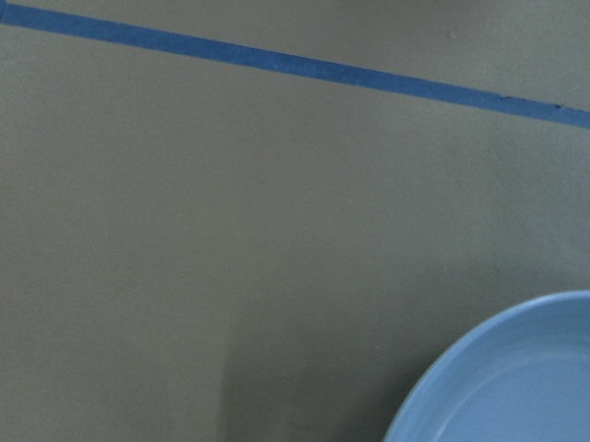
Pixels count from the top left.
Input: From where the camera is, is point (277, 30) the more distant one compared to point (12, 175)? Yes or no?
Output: Yes
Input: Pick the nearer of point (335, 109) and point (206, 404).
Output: point (206, 404)
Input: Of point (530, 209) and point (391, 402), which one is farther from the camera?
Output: point (530, 209)
